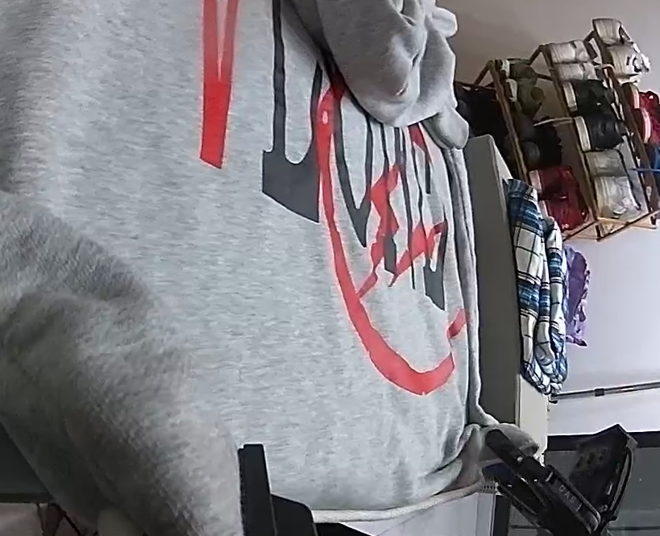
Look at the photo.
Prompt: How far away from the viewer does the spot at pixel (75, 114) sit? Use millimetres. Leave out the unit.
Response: 119

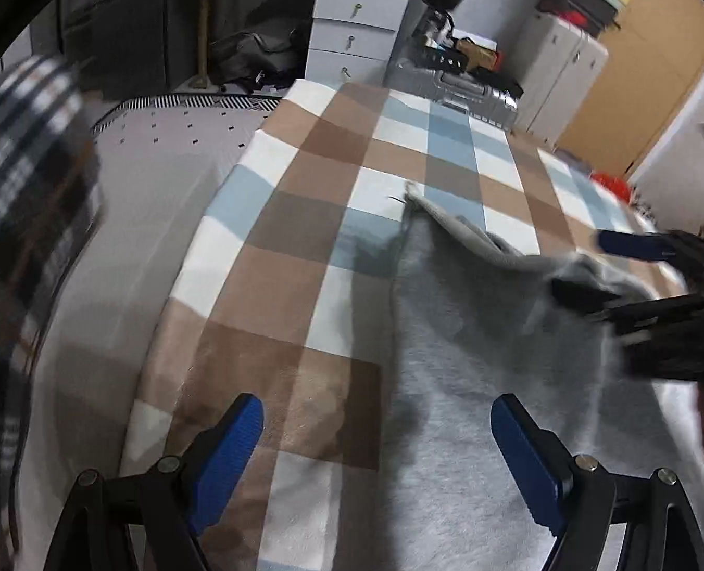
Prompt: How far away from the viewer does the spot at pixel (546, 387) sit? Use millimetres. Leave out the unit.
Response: 142

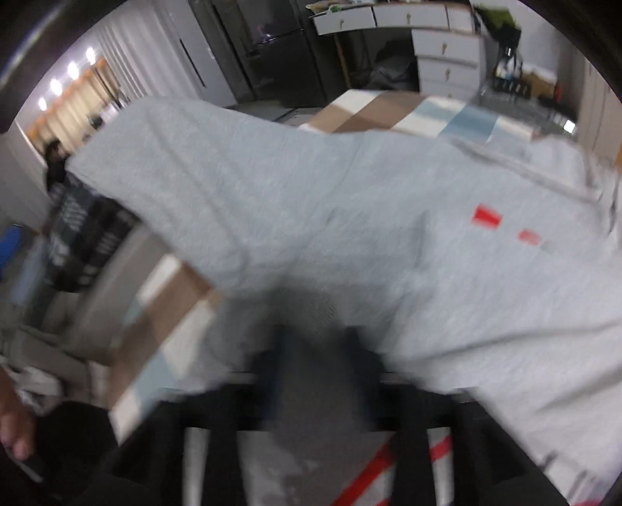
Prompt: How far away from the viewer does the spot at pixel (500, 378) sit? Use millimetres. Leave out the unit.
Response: 91

